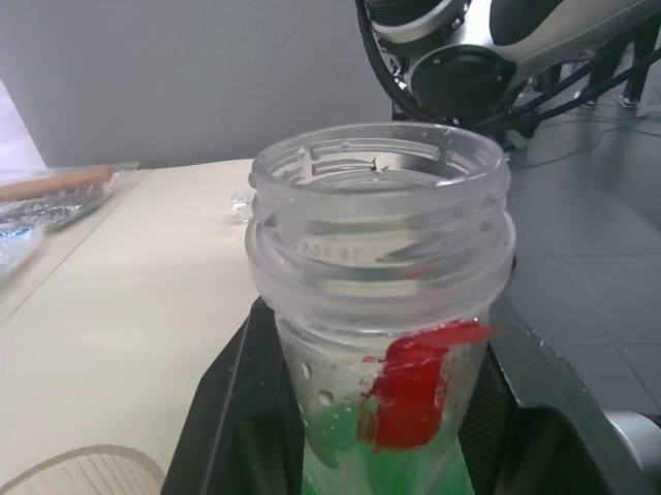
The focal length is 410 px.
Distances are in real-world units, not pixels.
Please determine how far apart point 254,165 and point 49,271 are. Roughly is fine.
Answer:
~43 centimeters
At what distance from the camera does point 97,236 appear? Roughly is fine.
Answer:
~45 centimeters
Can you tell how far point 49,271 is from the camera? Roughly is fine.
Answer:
~40 centimeters
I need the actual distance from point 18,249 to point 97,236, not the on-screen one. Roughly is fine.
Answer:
~8 centimeters
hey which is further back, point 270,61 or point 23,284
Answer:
Point 270,61
